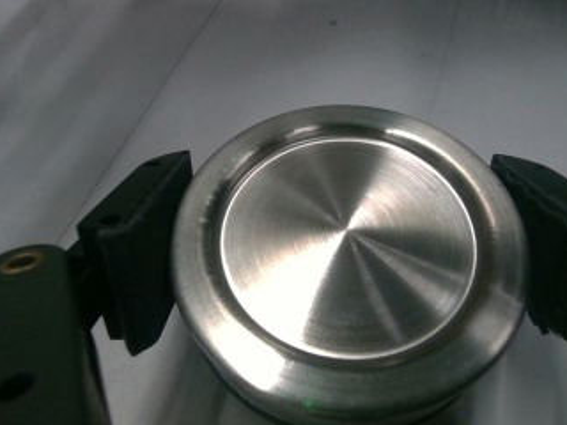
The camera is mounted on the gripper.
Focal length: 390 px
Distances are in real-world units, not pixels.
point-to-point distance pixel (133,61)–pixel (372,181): 4.3 inches
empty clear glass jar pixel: Can't see any empty clear glass jar
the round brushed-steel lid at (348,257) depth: 2.9 inches
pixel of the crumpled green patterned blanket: Not in frame
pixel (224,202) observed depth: 3.2 inches
